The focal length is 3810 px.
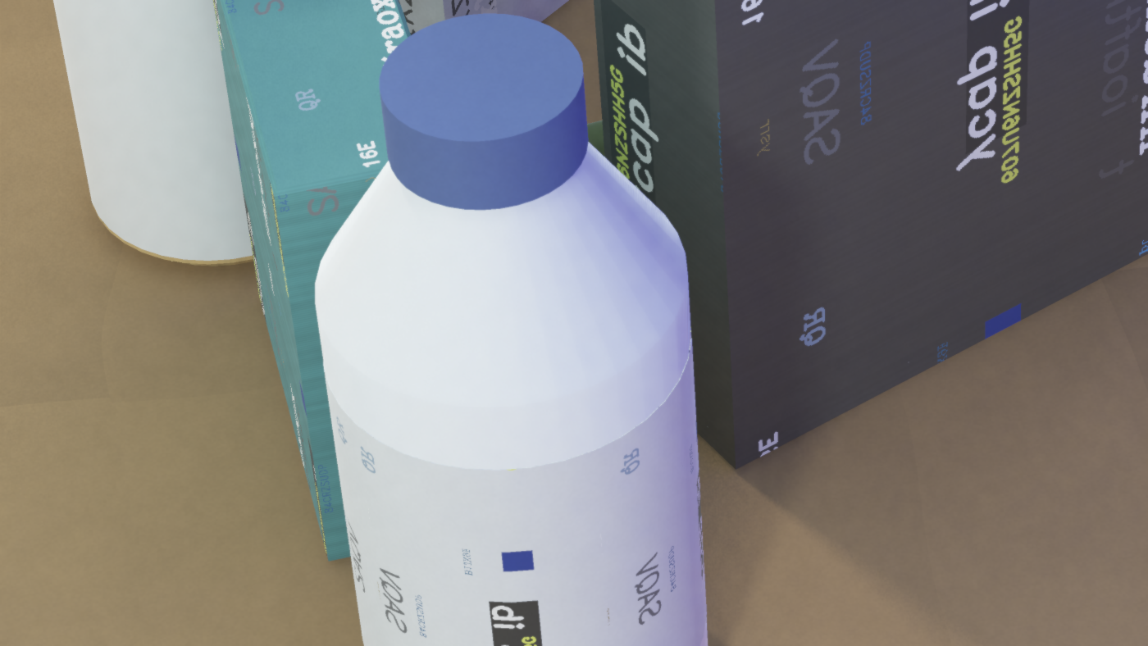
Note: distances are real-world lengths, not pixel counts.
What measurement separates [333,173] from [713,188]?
67mm

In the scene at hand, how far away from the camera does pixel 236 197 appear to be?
2.339 feet

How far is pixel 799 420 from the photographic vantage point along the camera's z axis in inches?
26.81

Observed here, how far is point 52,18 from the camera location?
790 millimetres

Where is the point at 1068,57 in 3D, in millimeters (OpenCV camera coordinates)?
(87, -46, 668)

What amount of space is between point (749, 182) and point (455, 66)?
0.299ft

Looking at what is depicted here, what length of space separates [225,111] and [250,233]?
0.93 inches

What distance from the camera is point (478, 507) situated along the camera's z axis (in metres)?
0.578

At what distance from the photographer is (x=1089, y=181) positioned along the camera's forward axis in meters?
0.691

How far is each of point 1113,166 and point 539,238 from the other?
0.169 meters

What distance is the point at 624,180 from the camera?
1.902 ft

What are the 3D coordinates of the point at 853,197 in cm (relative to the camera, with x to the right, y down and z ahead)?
(4.8, -2.1, 65.5)

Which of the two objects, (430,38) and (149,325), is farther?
(149,325)

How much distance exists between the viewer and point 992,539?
66.3 centimetres

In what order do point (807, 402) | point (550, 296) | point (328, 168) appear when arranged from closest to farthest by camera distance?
1. point (550, 296)
2. point (328, 168)
3. point (807, 402)

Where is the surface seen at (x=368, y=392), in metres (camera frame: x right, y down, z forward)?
(-0.031, 0.010, 0.572)

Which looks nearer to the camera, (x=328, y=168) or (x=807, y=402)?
(x=328, y=168)

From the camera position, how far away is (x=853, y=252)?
66.3 centimetres

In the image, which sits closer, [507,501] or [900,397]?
[507,501]

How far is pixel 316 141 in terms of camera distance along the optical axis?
2.033ft

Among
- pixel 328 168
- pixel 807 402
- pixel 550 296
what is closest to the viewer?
pixel 550 296

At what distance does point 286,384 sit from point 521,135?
0.150 metres

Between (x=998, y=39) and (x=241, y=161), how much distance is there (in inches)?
5.43
